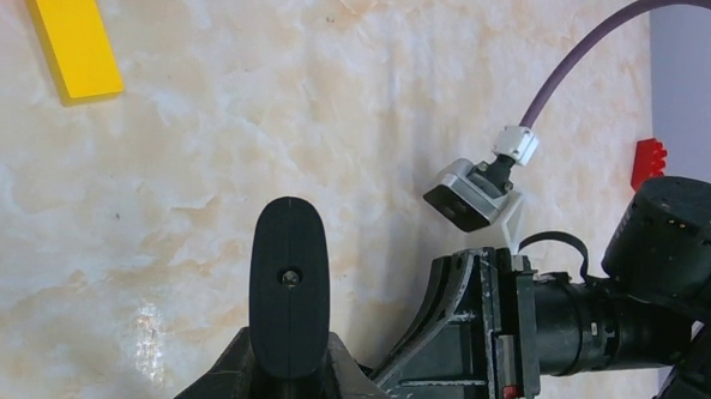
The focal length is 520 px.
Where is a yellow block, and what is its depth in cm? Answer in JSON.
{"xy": [61, 31], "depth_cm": 21.4}
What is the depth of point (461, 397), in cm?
29.7
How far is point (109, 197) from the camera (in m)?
0.237
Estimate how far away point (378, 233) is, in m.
0.344
